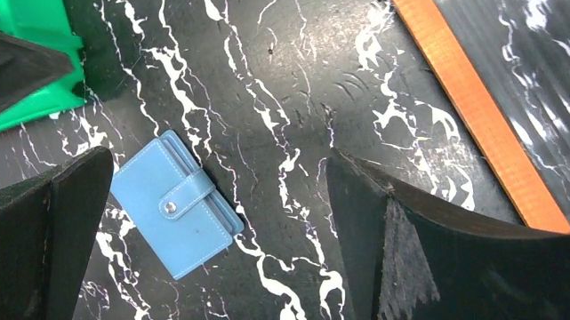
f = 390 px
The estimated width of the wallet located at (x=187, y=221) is 10.3 cm.
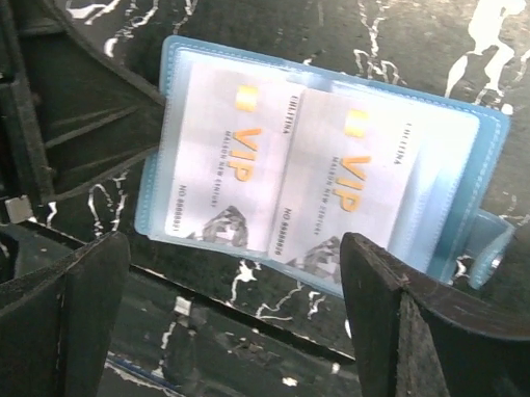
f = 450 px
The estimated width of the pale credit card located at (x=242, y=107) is 5.0 cm.
